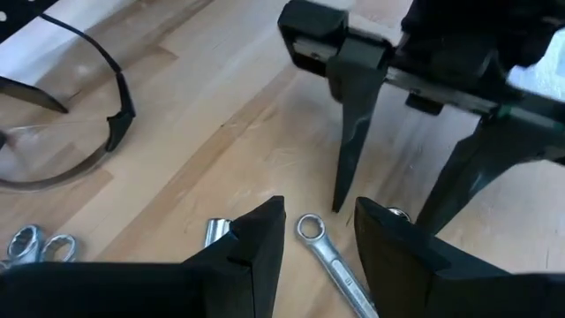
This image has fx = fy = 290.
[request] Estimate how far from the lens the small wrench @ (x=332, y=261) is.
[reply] The depth is 14.8 cm.
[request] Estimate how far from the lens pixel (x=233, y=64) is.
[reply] The depth is 22.4 cm.
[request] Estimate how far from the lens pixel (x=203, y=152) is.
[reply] The depth is 18.1 cm.
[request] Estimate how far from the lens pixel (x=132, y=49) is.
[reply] The depth is 22.8 cm.
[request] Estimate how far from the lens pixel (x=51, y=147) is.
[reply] The depth is 17.6 cm.
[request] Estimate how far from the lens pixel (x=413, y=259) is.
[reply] The depth is 6.3 cm.
